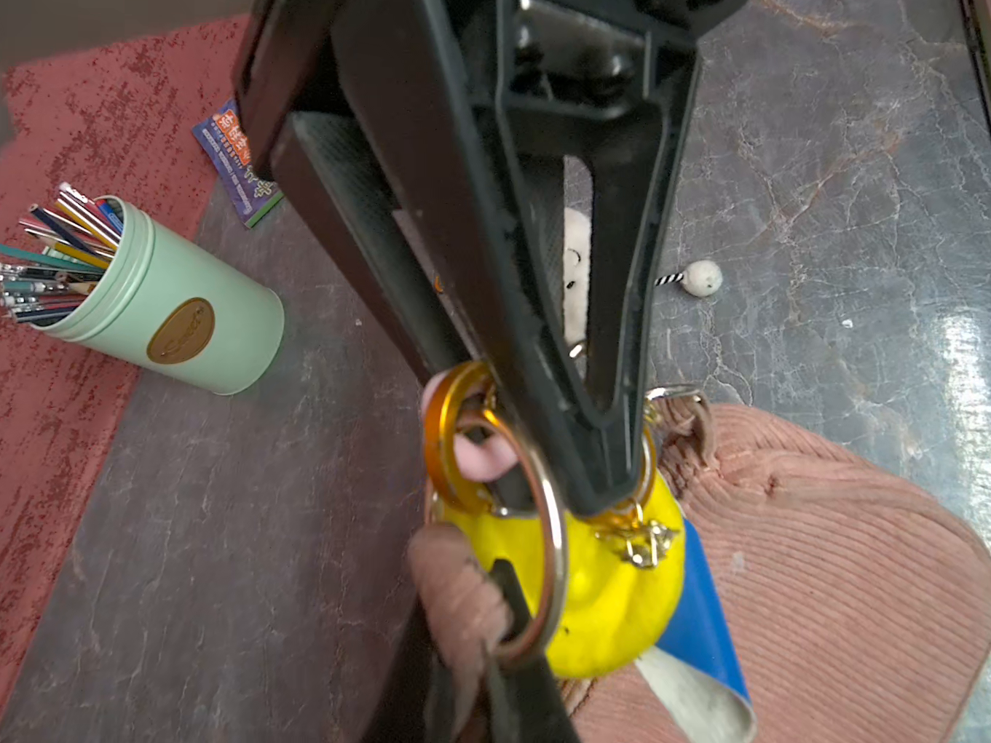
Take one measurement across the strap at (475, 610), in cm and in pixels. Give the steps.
Actual span ≈ 1.2 cm
Edge pixels: (428, 627), (503, 601)
Span in the image = √((503 - 428)² + (627 - 601)²) = 79 px
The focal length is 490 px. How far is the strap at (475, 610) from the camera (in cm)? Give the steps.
Depth = focal length · actual span / span in the image = 490 · 1.2 / 79 = 7.4 cm
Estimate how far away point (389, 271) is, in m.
0.091
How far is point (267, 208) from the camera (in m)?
0.541
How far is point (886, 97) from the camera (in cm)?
31.7
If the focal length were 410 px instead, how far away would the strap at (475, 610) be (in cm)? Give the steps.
Depth = focal length · actual span / span in the image = 410 · 1.2 / 79 = 6.2 cm
